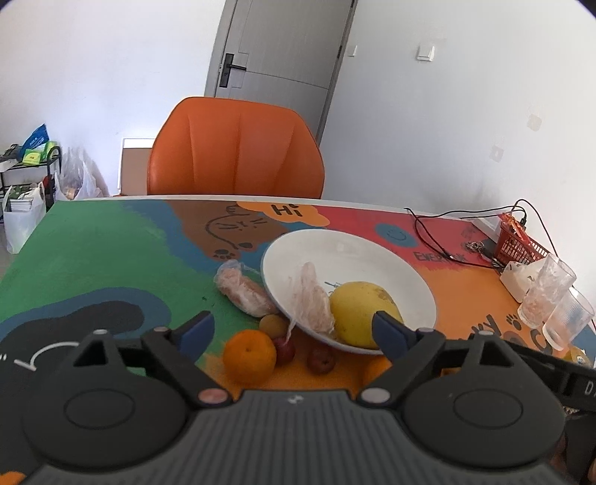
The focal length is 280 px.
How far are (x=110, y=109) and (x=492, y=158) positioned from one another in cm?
204.2

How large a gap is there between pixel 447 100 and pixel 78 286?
4.324ft

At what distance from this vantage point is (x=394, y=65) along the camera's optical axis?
46.79 inches

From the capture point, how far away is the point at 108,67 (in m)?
1.14

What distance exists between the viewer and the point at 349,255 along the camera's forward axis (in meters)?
0.37

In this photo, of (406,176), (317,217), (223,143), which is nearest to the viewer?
(317,217)

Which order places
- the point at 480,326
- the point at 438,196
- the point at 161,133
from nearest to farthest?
the point at 480,326 → the point at 161,133 → the point at 438,196

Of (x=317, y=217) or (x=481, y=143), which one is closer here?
(x=317, y=217)

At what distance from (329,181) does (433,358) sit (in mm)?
1869

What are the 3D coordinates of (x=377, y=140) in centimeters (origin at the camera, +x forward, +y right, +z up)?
(138.8, 45.1, 58.9)

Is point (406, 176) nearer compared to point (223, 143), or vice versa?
point (223, 143)

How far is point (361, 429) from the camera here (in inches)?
1.89

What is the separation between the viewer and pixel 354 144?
5.211ft

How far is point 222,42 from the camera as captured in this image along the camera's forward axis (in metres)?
1.33

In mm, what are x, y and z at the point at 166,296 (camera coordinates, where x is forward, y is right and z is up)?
(263, -133, -50)

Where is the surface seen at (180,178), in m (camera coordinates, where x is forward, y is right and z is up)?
(0.637, -0.285, 0.175)

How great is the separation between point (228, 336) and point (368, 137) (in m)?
1.49

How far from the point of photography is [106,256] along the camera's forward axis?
0.28 meters

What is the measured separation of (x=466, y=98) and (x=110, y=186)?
6.990ft

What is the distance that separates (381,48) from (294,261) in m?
1.59

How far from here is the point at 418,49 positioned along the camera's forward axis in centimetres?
101.5

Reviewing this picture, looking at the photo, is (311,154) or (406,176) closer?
(311,154)

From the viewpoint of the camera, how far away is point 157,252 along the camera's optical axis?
1.044 feet
